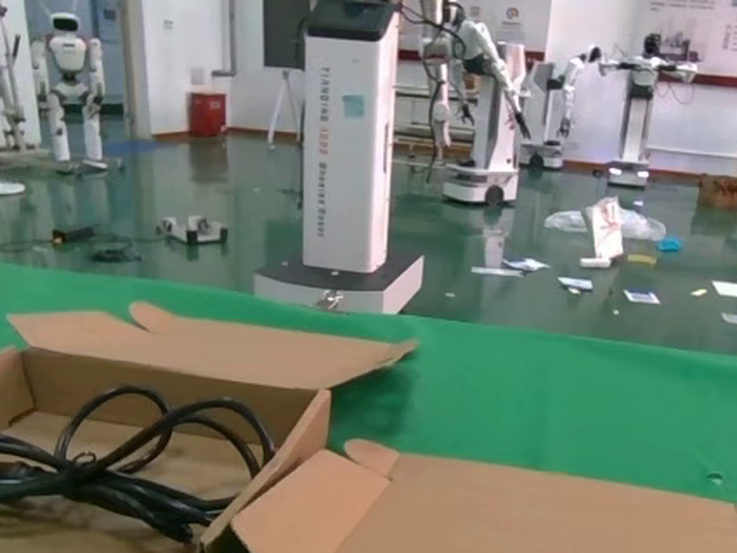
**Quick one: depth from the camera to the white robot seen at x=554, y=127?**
~664.4 centimeters

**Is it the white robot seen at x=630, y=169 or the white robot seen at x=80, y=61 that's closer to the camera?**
the white robot seen at x=80, y=61

